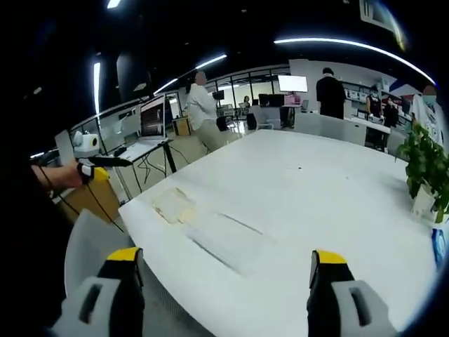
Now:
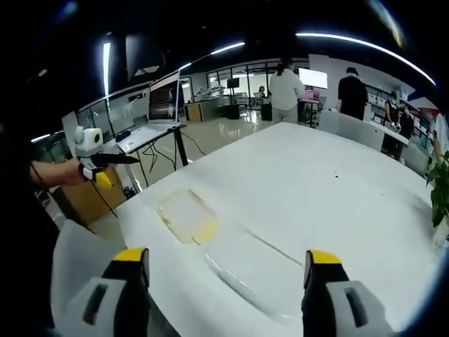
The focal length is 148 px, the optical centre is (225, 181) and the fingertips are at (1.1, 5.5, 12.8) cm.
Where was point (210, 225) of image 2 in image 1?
[191, 211]
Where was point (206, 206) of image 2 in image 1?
[188, 197]
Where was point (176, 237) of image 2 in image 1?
[165, 220]
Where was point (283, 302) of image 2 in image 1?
[254, 264]
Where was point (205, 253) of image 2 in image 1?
[187, 229]
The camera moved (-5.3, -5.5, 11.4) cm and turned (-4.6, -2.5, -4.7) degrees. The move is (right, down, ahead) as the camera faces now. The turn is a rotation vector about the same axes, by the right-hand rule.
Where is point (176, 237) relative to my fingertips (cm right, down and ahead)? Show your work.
Same point in image 1: (165, 220)
Lens distortion: small
Without the rotation = (165, 220) rotated by (4.6, 2.5, 4.7) degrees = (171, 202)
Parallax in y = 202 - 237 = -35 px
Pixels from centre = 202 - 181 = 21 px
Depth = (focal length * move down - pixels from centre * move ahead) / parallax = (148 * (-5.5) - 21 * 11.4) / (-35) = (-814 - 239.4) / (-35) = -1053.4 / (-35) = 30.1 cm
Right of the camera ~ -10.9 cm
Down from the camera ~ 12.6 cm
From the fingertips = (right, down, depth) - fingertips = (-10.9, 12.6, 30.1) - (1.1, 5.5, 12.8) = (-12.0, 7.1, 17.3) cm
Would closing now pinch that exact spot? no
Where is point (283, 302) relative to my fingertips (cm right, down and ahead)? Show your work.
Same point in image 1: (254, 264)
Lens distortion: too large to triangulate
Depth by eye ~ 16.4 cm
Right of the camera ~ 9.3 cm
Down from the camera ~ 19.4 cm
From the fingertips = (right, down, depth) - fingertips = (9.3, 19.4, 16.4) - (1.1, 5.5, 12.8) = (8.2, 13.9, 3.6) cm
Would closing now pinch that exact spot? no
